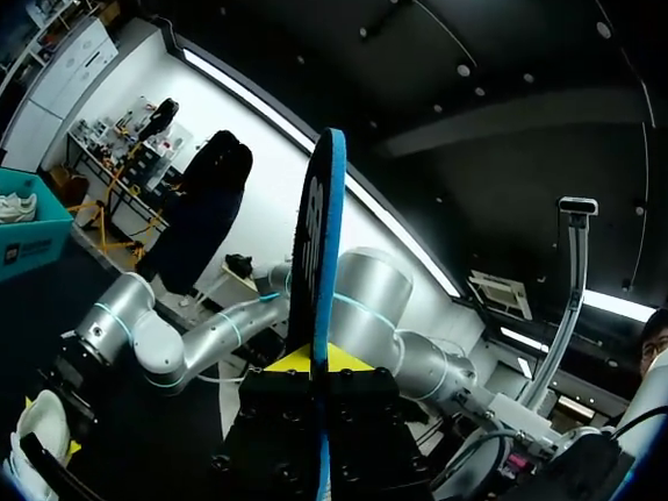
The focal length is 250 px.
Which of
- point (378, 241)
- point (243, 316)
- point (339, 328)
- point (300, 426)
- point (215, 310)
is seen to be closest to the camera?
point (300, 426)

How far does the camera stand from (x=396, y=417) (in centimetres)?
6.5

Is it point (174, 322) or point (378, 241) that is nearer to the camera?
point (174, 322)

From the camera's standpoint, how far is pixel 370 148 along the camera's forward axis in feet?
10.25

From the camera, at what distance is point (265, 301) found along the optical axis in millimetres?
619

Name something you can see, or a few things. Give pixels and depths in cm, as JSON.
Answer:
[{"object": "insole", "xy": [320, 315], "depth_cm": 9.8}]

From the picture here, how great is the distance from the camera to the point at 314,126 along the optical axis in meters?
2.83

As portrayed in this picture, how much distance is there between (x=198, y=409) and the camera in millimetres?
468

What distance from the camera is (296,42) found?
2256mm

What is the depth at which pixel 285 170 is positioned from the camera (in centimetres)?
311.8

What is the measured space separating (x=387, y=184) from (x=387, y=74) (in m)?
1.54

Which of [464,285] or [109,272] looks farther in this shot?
[464,285]

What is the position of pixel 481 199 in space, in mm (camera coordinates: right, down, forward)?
(1977, -678, 2807)

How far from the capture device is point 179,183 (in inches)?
76.50

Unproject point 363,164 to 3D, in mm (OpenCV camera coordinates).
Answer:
(397, -1149, 3138)

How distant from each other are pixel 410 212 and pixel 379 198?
57.0cm

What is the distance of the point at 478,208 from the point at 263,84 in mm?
3311

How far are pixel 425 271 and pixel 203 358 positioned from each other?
166.84 inches
